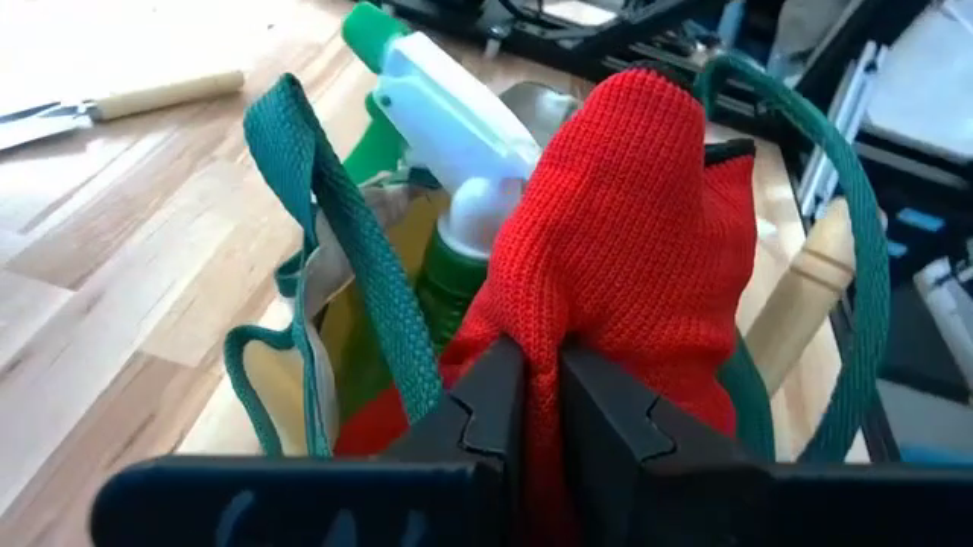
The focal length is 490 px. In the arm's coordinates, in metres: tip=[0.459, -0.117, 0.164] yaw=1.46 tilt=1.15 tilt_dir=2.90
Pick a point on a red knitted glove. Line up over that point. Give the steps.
Red knitted glove: at (631, 228)
Where the gripper would land: (535, 364)
Gap right in the picture ~ 0.010 m
Gap up in the picture ~ 0.013 m
Picture right, in the arm's axes = (cos(yaw), sin(yaw)) = (cos(1.46), sin(1.46)) = (0.111, 0.994)
Picture up, in the arm's axes = (-sin(yaw), cos(yaw)) = (-0.994, 0.111)
Move = gap right * picture right + gap up * picture up = 0.010 * (0.111, 0.994) + 0.013 * (-0.994, 0.111) = (-0.012, 0.011) m
New position = tip + move = (0.459, -0.117) + (-0.012, 0.011) = (0.447, -0.106) m
Length of the move = sqrt((-0.012)**2 + 0.011**2) = 0.016 m
Lined up already (within 0.02 m)? 0.016 < 0.02, so yes
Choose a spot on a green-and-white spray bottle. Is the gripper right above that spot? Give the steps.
Green-and-white spray bottle: at (441, 129)
Where the gripper would land: (535, 364)
Gap right in the picture ~ -0.029 m
Gap up in the picture ~ 0.075 m
Picture right, in the arm's axes = (cos(yaw), sin(yaw)) = (cos(1.46), sin(1.46)) = (0.111, 0.994)
Picture up, in the arm's axes = (-sin(yaw), cos(yaw)) = (-0.994, 0.111)
Move = gap right * picture right + gap up * picture up = -0.029 * (0.111, 0.994) + 0.075 * (-0.994, 0.111) = (-0.078, -0.021) m
New position = tip + move = (0.459, -0.117) + (-0.078, -0.021) = (0.381, -0.138) m
Length of the move = sqrt((-0.078)**2 + (-0.021)**2) = 0.081 m
Lined up (within 0.02 m)? 0.081 >= 0.02, so no
